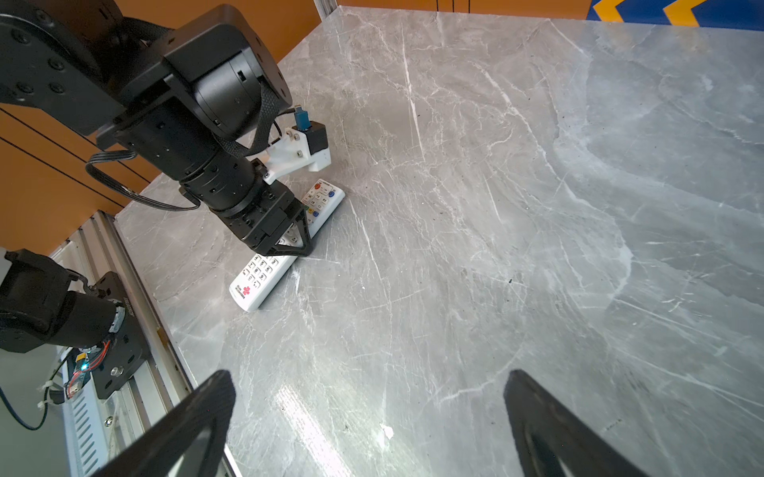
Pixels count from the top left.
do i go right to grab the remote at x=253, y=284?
No
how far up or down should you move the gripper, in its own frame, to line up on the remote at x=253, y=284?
0.115 m down
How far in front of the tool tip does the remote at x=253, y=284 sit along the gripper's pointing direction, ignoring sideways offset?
About 0.206 m
